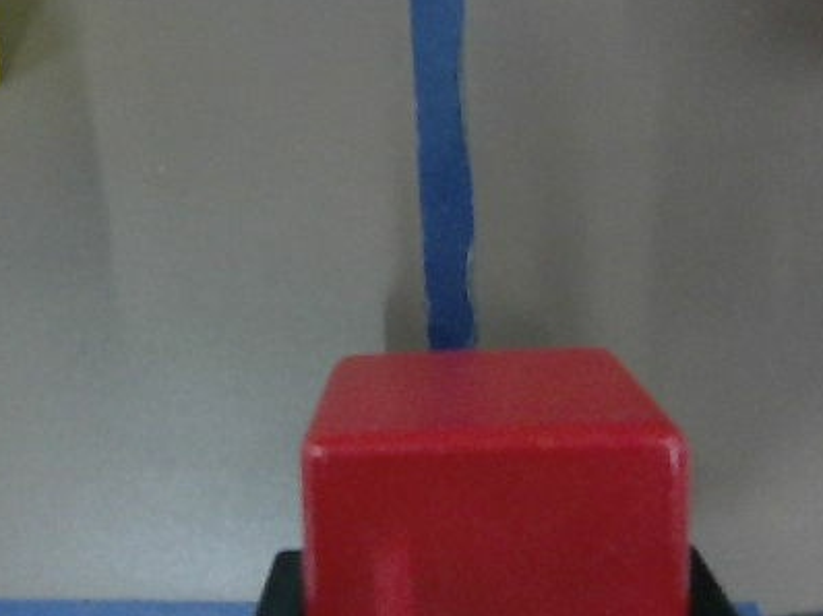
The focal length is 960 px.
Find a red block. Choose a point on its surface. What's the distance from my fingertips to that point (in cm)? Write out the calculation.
Where the fingertips would meet: at (482, 598), depth ≈ 16.0 cm
Red block: at (495, 542), depth ≈ 12.8 cm
Forward = object depth − fingertip depth = 12.8 − 16.0 = -3.2 cm
Right of the fingertips ≈ -0.1 cm
Down from the fingertips ≈ -1.9 cm
Distance = √(forward² + right² + down²) = √((-3.2)² + (-0.1)² + (-1.9)²) = 3.7 cm
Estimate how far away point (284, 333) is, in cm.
18.7
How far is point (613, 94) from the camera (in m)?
0.173
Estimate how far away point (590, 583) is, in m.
0.127
